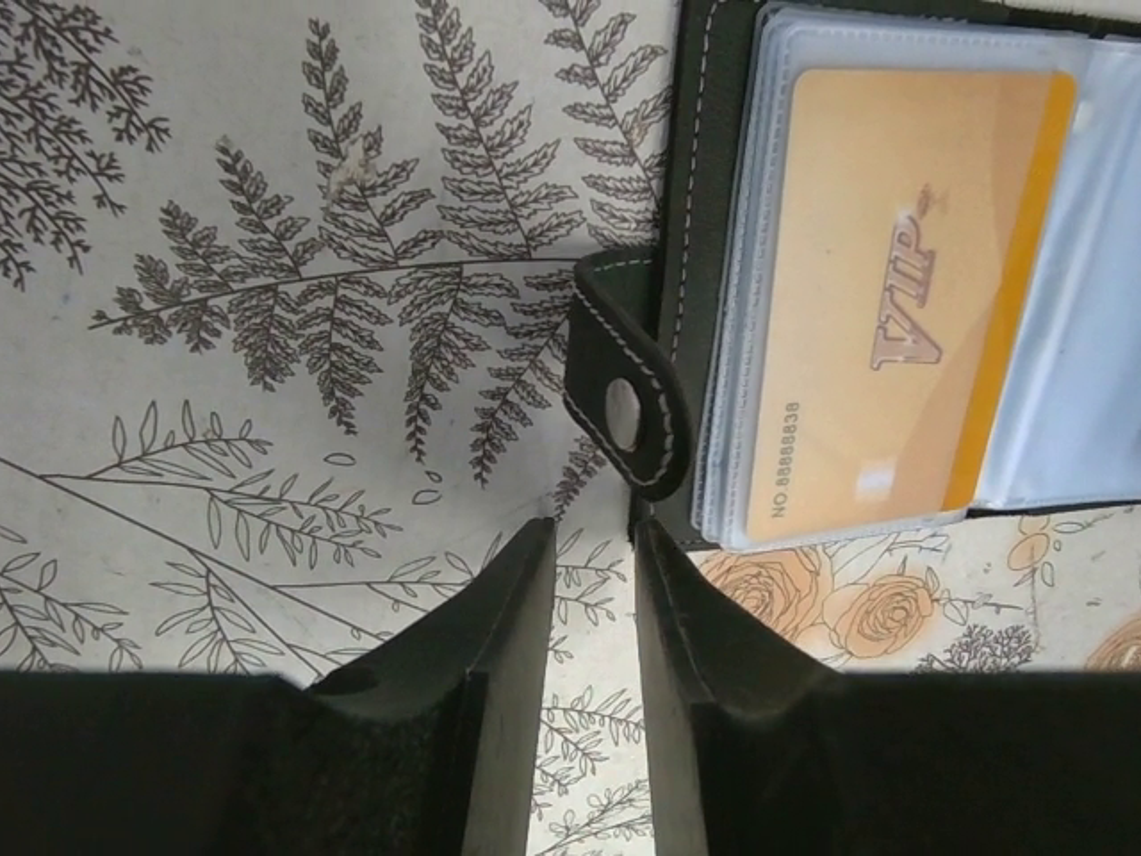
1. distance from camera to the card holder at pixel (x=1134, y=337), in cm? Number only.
16.1
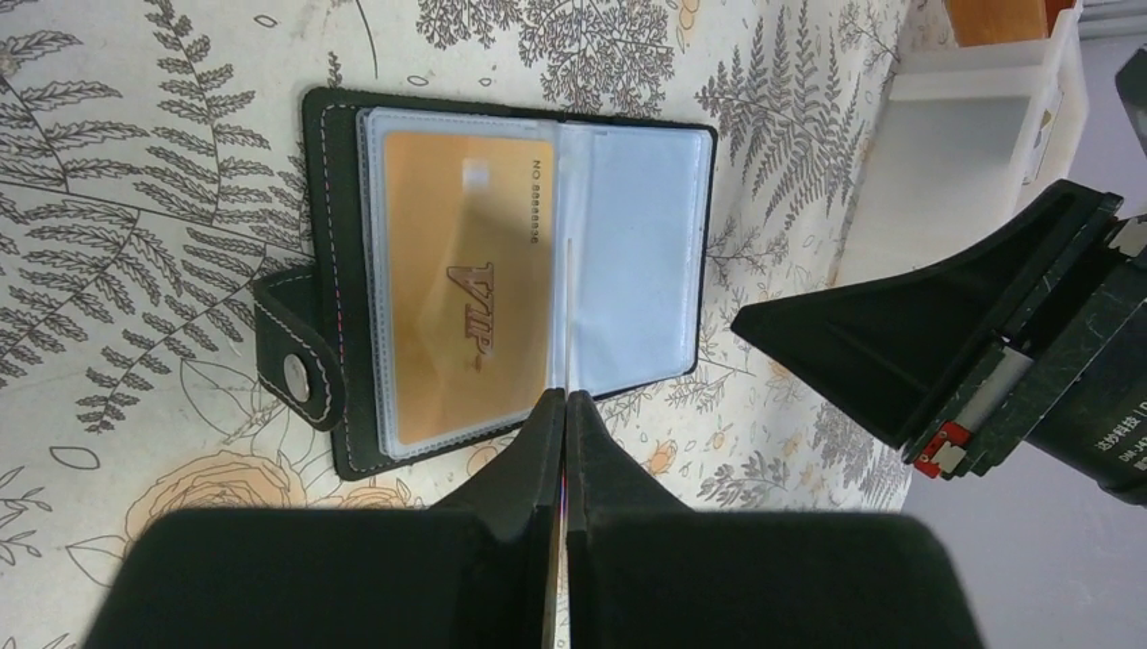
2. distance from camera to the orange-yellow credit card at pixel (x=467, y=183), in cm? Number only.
16.0
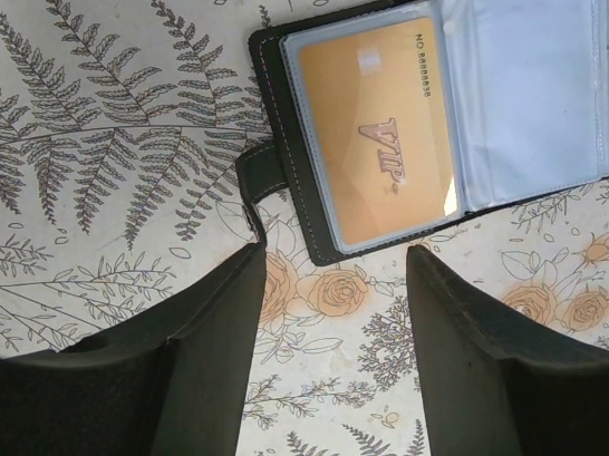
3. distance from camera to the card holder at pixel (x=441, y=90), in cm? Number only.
19.6
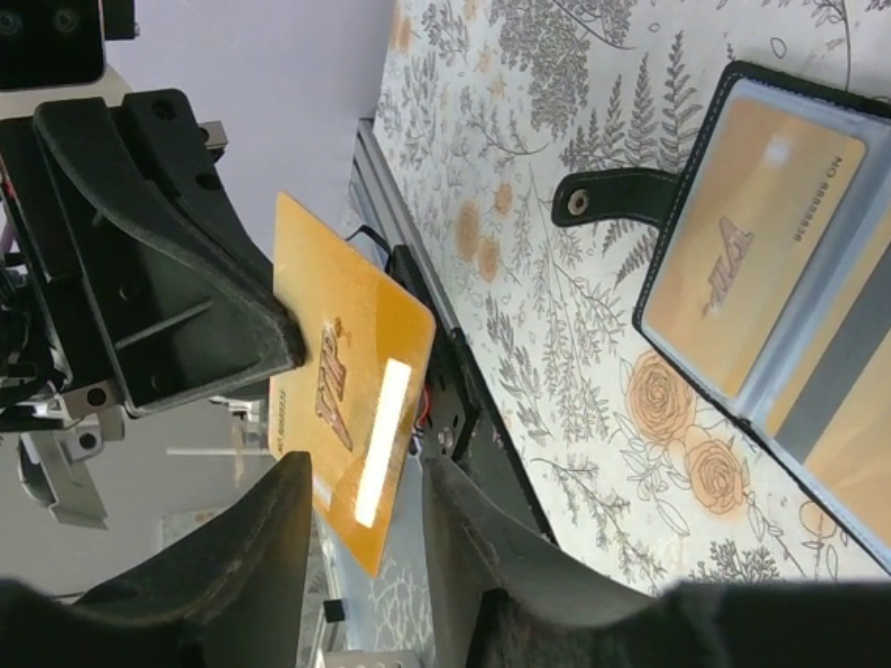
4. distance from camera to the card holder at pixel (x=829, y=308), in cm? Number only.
19.0
